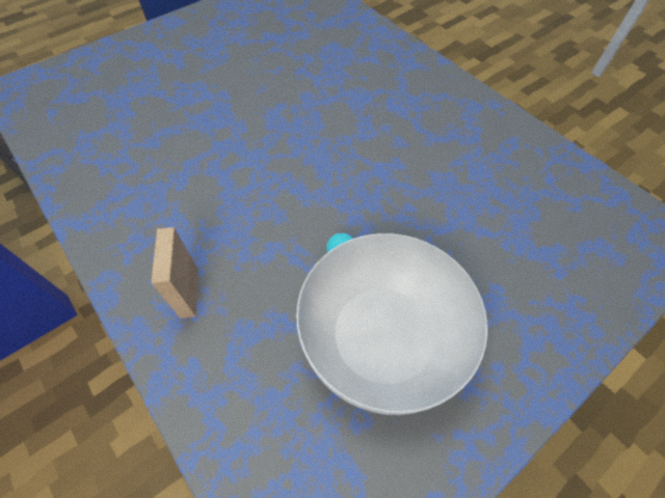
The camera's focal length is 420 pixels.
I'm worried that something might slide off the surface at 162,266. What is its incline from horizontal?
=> ~0 deg
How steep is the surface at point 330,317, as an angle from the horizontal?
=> ~33 deg
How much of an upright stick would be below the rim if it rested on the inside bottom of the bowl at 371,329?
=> ~68 millimeters
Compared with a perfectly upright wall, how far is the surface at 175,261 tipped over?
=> ~2 deg
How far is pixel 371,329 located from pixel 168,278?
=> ~244 millimeters
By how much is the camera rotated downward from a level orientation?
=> ~59 deg
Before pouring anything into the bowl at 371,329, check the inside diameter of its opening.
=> ~204 millimeters
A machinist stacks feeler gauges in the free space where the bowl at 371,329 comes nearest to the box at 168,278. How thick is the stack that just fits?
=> ~136 millimeters
